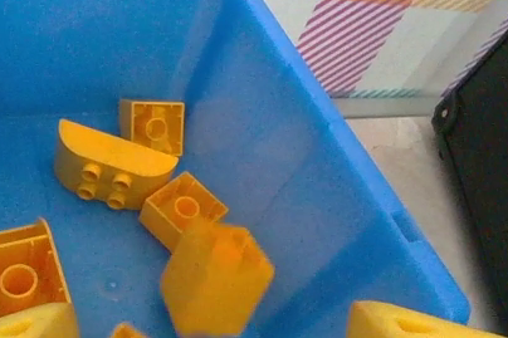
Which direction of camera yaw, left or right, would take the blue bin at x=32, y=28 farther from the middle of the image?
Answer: Right.
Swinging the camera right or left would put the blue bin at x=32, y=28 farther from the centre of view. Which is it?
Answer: Right.
